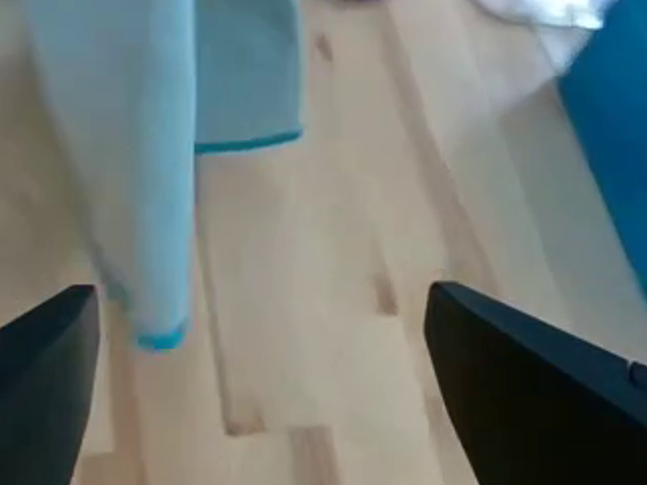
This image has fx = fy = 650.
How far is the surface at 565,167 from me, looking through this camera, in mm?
379 mm.
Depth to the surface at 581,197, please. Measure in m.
Somewhere near 0.374 m.
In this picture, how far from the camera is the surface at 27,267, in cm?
Around 25.8 cm.
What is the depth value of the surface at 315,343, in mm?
The depth is 289 mm.
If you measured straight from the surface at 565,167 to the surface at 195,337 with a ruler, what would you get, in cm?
My estimate is 22.8 cm.
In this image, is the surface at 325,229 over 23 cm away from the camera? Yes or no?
Yes
